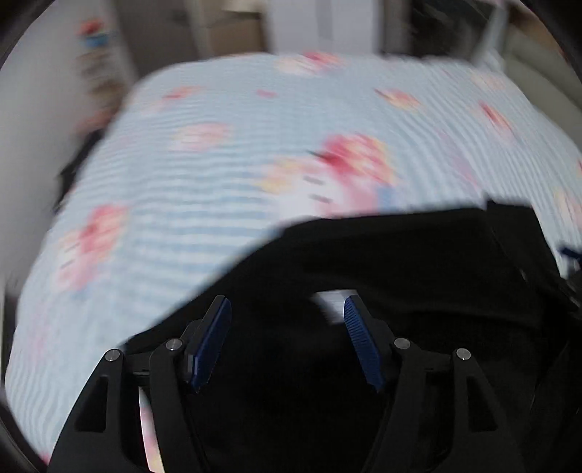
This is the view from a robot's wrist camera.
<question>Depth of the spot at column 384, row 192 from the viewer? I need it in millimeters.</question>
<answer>Approximately 300 millimeters.</answer>
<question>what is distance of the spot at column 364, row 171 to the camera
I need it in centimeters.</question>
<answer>I'd estimate 32.5 centimeters.</answer>
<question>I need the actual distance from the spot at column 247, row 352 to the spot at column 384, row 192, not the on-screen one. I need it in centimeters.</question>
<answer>Roughly 27.5 centimeters.</answer>
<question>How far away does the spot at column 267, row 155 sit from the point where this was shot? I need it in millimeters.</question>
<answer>About 366 millimeters from the camera.</answer>
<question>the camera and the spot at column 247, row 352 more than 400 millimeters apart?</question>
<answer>No</answer>
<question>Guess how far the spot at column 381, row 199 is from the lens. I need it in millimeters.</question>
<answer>The camera is 295 millimeters from the spot at column 381, row 199.</answer>
